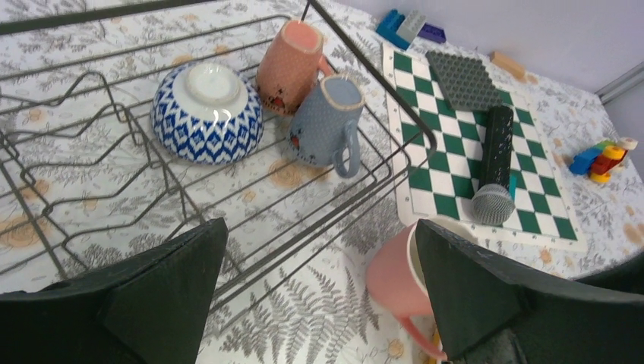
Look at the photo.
Input: If the robot collected items in top-down order as shown in the photo, which of the grey mug at (323, 130) or the pink mug at (396, 287) would be collected later?
Output: The pink mug.
Input: If the picture were flipped upside down, would the pink mug at (396, 287) be above the grey mug at (323, 130)?
Output: Yes.
Input: Moving the blue patterned bowl at (206, 104) which way, right or left, would make it more off-centre in the picture?
Output: Left.
